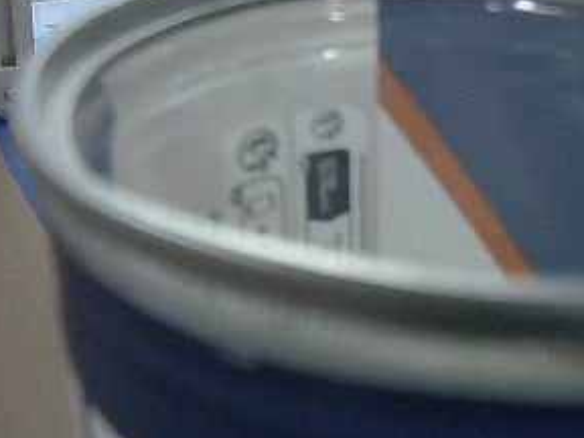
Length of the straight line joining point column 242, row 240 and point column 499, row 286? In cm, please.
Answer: Approximately 3.2 centimetres
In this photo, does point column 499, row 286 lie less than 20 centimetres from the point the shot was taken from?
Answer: Yes
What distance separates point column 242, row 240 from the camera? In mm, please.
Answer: Approximately 117 millimetres
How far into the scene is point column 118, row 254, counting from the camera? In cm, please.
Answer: Approximately 12.3 centimetres
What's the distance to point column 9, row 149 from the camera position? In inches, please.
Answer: Approximately 20.1 inches
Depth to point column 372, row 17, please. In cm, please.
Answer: Approximately 20.7 centimetres
